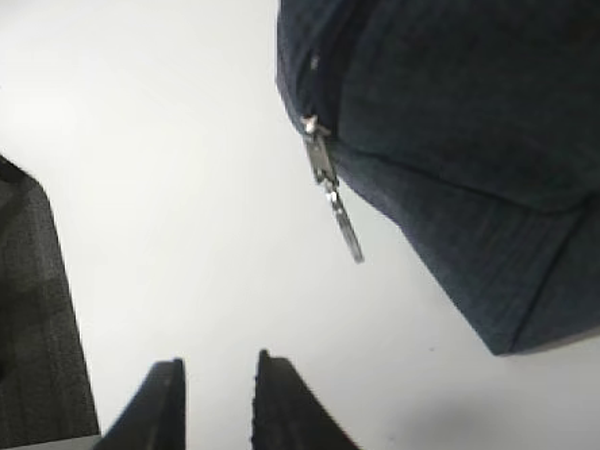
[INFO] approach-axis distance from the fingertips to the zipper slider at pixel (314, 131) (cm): 3.7
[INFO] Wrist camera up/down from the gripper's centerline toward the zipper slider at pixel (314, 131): up
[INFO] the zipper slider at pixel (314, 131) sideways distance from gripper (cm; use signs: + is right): 2.1
